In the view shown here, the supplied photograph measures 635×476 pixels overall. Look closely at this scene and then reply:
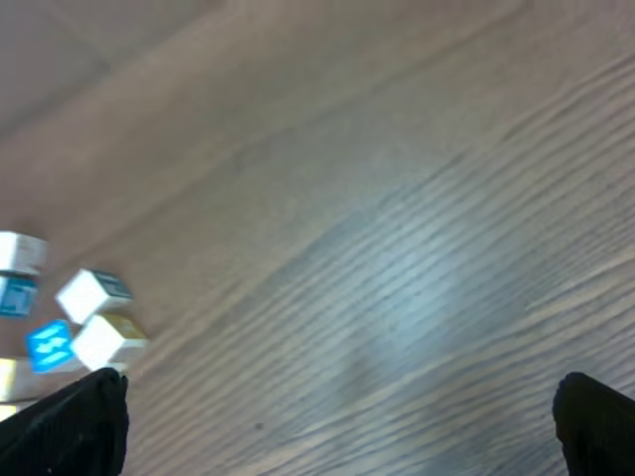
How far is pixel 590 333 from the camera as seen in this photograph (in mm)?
264

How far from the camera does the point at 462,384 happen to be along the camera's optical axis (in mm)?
278

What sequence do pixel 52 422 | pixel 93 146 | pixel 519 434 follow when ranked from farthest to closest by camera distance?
pixel 93 146
pixel 519 434
pixel 52 422

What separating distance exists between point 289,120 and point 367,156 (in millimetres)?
76

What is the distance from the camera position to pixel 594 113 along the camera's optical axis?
298mm

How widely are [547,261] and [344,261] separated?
0.142 m

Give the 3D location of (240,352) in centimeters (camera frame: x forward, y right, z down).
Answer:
(32.3, -5.7, 8.5)

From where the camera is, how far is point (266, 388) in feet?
1.019

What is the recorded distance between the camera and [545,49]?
12.61 inches

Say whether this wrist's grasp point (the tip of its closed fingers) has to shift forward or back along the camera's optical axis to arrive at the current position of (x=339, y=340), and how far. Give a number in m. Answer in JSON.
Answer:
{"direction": "forward", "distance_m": 0.211}

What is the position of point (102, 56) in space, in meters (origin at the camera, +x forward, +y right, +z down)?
(0.430, -0.208, -0.177)

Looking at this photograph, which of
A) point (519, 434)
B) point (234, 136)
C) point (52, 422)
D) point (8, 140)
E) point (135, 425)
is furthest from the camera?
point (8, 140)

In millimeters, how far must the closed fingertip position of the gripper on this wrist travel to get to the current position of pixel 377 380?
211

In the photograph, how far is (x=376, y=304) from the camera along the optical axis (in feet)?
1.002

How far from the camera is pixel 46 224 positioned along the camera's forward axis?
1.304 ft

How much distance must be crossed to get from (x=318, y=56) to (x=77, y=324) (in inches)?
11.32

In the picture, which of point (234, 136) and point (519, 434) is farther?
point (234, 136)

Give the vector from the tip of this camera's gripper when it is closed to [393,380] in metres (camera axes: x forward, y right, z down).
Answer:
(0.195, 0.045, 0.063)

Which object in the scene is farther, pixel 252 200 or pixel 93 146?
pixel 93 146

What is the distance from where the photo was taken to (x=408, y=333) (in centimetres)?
29.5

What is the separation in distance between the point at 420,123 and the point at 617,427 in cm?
29.0

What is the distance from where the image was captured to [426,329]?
0.292 meters

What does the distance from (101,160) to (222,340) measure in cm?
20.5

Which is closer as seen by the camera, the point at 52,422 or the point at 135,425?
the point at 52,422

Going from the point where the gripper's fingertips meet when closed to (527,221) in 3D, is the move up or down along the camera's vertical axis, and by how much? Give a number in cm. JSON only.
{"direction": "up", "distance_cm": 4.6}

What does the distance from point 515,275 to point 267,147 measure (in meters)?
0.217

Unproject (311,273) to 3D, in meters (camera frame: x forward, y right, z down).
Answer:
(0.324, -0.004, 0.026)
